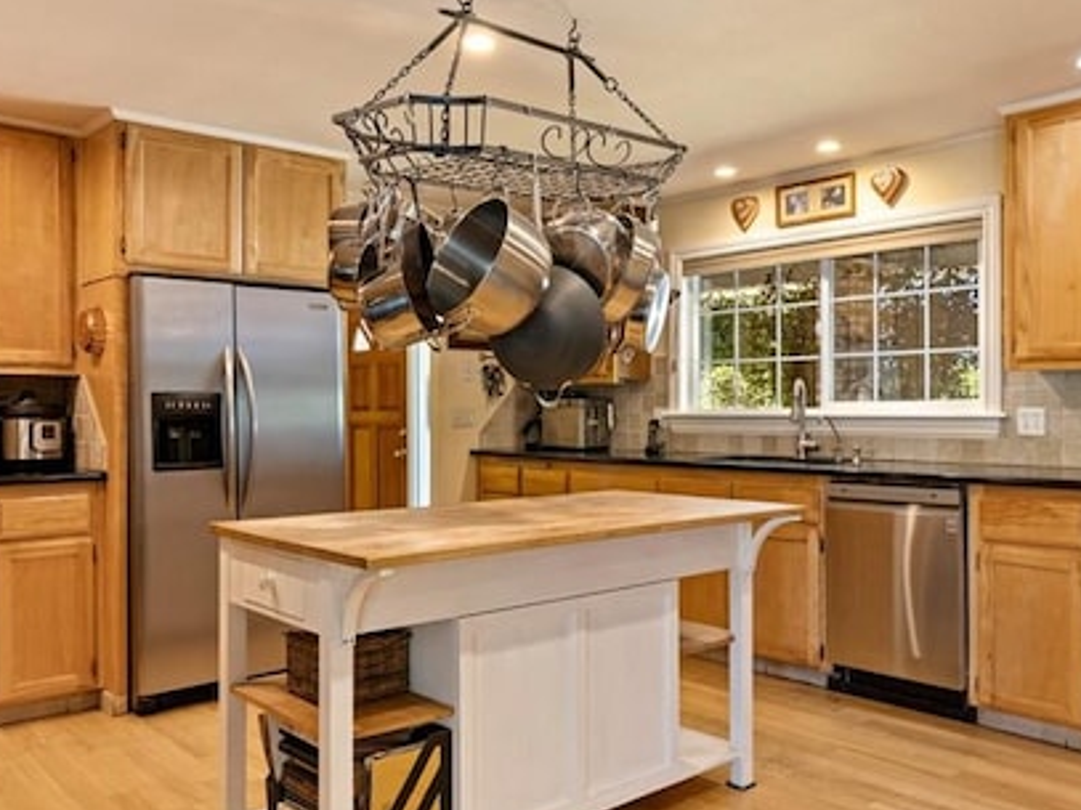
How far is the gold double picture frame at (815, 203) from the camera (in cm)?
478.9
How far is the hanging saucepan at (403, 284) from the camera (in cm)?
248.6
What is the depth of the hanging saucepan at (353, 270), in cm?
271.3
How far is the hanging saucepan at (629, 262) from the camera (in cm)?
270.9
